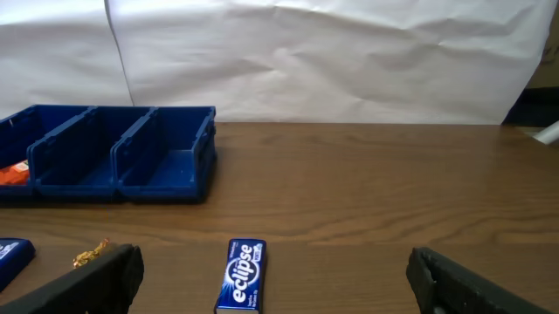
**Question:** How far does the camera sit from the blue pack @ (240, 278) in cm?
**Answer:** 25.1 centimetres

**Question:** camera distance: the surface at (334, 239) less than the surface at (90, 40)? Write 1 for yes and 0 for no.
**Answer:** 1

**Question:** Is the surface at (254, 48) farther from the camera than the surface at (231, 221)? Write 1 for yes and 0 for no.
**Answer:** 1

